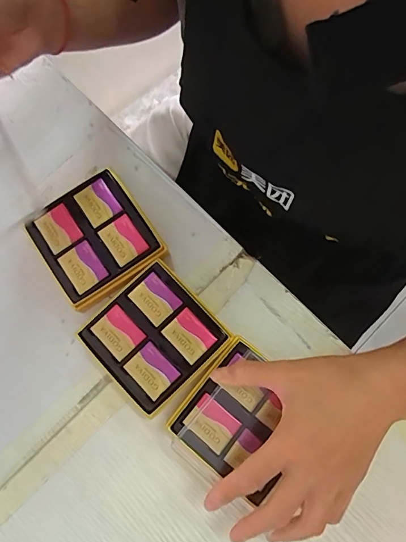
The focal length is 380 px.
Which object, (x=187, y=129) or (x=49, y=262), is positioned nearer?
(x=49, y=262)

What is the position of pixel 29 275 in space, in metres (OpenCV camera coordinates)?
(-0.167, 0.004, 0.370)

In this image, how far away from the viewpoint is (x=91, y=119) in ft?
1.298

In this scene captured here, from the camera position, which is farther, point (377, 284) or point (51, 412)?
point (377, 284)

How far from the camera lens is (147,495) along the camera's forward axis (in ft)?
1.082

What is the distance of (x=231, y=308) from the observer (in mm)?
357

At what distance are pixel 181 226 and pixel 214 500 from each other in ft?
0.757

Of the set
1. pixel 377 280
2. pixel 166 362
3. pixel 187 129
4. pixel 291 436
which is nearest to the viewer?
pixel 291 436

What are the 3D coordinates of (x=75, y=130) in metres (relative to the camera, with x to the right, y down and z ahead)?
(-0.131, -0.144, 0.393)

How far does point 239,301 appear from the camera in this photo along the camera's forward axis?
1.177 ft

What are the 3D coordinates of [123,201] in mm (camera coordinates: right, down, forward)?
(-72, -63, 347)

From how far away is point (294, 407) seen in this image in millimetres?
267

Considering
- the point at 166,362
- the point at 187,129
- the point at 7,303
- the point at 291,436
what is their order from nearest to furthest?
the point at 291,436 < the point at 166,362 < the point at 7,303 < the point at 187,129

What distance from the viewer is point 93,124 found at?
39.5 cm

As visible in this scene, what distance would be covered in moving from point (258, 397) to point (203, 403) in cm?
4.6

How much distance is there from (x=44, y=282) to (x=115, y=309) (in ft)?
0.292

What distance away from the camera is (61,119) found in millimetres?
395

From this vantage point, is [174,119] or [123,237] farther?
[174,119]

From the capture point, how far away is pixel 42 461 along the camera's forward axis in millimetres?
332

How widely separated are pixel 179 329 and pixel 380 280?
1.040ft

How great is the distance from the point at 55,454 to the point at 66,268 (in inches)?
6.36

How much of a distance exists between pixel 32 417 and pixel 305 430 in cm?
23.4

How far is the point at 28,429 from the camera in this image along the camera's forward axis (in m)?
0.335
